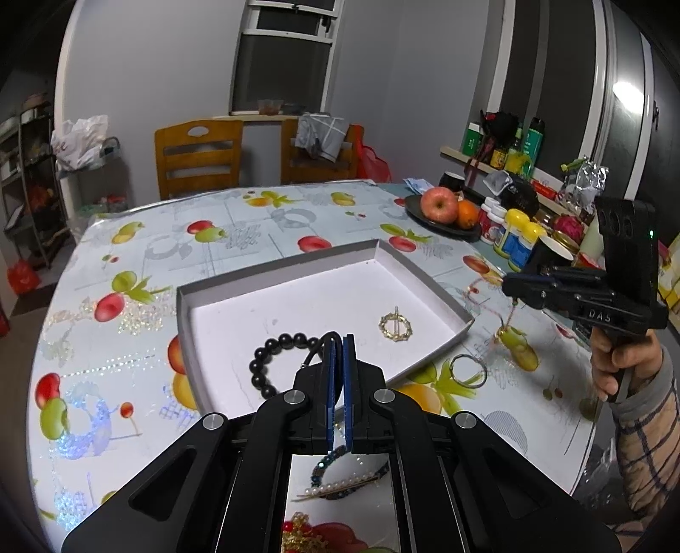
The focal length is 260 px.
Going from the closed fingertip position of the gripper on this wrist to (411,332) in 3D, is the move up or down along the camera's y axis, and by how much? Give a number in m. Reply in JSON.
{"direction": "down", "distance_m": 0.026}

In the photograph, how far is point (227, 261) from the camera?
0.36 metres

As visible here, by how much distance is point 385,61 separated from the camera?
44.90 inches

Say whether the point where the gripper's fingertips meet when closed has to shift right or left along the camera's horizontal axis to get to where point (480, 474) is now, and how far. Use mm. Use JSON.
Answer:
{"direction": "right", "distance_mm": 35}

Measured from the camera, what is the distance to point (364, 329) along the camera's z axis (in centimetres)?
29.8

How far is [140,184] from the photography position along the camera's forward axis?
3.156ft

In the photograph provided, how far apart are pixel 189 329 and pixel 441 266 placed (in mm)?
404

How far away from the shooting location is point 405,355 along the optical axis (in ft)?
0.91

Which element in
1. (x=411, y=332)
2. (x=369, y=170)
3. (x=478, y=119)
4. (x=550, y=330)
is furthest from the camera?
(x=369, y=170)

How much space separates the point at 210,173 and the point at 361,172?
2.541 feet

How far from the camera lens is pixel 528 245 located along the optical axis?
43.9cm

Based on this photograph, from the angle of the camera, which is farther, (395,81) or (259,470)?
(395,81)

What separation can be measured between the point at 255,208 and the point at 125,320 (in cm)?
35.4

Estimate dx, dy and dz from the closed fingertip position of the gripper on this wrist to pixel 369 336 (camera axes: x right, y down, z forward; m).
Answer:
(0.034, 0.028, 0.161)

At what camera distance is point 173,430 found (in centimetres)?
16.6

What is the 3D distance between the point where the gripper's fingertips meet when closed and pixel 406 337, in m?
0.18

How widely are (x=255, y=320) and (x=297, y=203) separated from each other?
0.35 meters

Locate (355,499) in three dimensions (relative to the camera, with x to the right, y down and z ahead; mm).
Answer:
(12, 170, 151)

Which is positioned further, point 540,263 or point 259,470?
point 540,263

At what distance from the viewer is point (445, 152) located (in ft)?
3.42

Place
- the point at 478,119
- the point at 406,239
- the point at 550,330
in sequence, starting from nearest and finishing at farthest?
1. the point at 550,330
2. the point at 406,239
3. the point at 478,119

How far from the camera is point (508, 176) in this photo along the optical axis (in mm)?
546

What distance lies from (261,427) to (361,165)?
1.39 metres

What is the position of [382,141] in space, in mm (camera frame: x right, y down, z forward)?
(259, -852, 1428)

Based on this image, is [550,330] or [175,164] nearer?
[550,330]

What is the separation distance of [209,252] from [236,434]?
1.197ft

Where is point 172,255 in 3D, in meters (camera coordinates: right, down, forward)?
(-0.266, -0.040, 0.352)
